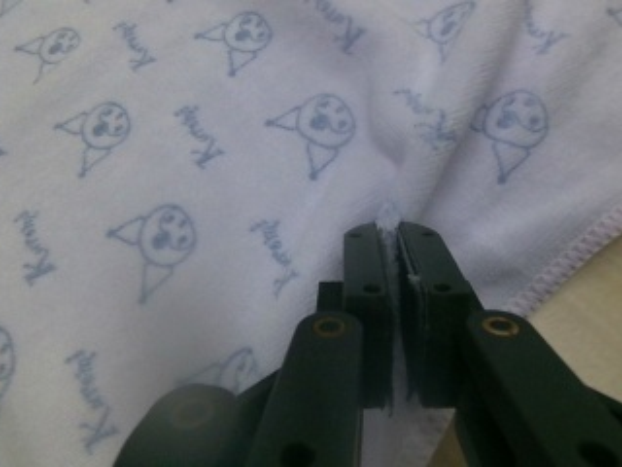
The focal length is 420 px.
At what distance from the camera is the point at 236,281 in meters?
0.136

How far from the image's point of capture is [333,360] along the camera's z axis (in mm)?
62

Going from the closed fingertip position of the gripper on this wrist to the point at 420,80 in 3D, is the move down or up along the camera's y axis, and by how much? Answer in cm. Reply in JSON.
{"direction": "up", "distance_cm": 6.0}

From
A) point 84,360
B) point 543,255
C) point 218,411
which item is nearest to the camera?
point 218,411

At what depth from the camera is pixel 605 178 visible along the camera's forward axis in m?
0.114

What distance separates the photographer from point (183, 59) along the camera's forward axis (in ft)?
0.602

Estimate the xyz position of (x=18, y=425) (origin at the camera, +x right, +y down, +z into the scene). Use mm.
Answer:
(-82, 54, 127)

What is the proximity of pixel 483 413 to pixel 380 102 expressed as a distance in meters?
0.114

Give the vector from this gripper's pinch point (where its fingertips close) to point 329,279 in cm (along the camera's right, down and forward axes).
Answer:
(-1.4, 0.7, 1.0)

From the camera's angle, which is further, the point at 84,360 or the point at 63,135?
the point at 63,135

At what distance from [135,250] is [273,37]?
0.327ft

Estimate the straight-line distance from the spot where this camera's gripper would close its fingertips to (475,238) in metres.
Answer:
0.029

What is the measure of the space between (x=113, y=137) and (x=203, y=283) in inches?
3.18

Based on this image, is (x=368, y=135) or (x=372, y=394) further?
(x=368, y=135)

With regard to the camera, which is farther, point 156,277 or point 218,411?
point 156,277

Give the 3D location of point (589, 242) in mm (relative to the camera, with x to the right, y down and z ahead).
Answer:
(73, 2, 104)

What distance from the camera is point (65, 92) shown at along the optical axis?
0.191 metres

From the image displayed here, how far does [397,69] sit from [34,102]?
156mm

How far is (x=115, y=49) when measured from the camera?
194mm

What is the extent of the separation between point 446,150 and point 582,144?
0.140ft

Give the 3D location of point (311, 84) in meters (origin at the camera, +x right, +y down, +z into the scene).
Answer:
(0.001, -0.058, 0.165)

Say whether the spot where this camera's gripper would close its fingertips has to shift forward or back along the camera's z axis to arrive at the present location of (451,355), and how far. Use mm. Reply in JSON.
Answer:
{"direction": "back", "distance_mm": 36}

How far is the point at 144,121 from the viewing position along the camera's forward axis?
0.579 ft

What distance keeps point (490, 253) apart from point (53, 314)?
0.455 feet

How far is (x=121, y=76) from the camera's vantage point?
0.188 meters

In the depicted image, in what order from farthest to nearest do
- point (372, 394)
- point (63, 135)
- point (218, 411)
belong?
point (63, 135) → point (372, 394) → point (218, 411)

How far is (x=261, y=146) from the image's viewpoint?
16.2cm
